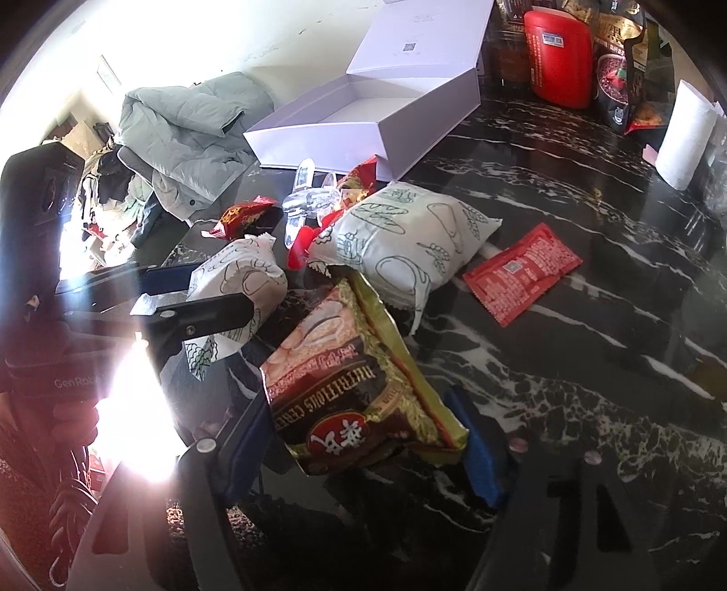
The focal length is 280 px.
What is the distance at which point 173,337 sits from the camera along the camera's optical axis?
10.4 centimetres

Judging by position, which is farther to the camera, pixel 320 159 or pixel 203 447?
pixel 320 159

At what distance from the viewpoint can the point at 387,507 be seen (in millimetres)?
109

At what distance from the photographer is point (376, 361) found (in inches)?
3.98

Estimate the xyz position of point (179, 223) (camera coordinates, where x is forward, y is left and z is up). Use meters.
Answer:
(0.769, 0.618, 0.311)

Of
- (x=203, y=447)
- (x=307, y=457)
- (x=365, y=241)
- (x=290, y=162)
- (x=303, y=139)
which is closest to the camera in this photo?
(x=203, y=447)

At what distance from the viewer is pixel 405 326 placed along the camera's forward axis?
0.152 meters

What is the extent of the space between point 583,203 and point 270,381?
244 mm

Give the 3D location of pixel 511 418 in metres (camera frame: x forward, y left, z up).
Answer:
(0.112, -0.071, -0.049)

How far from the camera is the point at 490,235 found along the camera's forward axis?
16.6 centimetres

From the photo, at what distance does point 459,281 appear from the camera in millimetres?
156

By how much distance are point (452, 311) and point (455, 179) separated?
0.125m

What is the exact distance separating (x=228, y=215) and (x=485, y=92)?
410 millimetres

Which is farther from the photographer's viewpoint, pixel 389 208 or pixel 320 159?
pixel 320 159

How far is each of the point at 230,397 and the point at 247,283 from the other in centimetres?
8.0

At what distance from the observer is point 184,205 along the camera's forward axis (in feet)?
2.203

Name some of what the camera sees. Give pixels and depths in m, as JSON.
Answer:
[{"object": "flat red sachet", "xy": [523, 273], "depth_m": 0.138}]

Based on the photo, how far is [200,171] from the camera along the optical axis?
1.965ft
